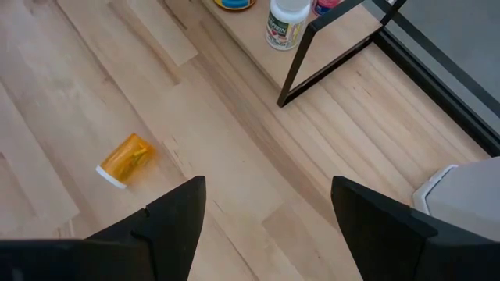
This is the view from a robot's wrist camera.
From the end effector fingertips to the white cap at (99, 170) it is 28.7 cm.
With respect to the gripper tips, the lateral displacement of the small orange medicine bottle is 16.6 cm to the left.
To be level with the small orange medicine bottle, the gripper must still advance 21.2 cm.
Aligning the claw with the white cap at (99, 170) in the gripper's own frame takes 19.8 cm to the left and 8.9 cm down.
